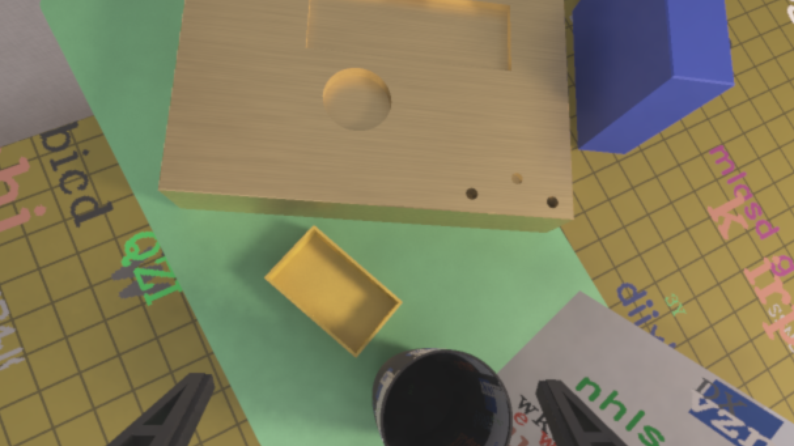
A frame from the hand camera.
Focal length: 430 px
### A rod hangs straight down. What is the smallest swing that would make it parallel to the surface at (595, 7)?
0°

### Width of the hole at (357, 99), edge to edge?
3.7 cm

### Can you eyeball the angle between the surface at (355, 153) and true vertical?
90°

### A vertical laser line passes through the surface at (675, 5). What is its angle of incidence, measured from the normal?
0°

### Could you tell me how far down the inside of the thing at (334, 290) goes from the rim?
1.1 cm

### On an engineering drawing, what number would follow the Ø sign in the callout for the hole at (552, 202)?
0.7 cm

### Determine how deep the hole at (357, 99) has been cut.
0.7 cm

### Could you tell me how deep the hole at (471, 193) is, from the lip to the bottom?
0.8 cm

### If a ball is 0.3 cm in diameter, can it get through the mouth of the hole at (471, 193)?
yes

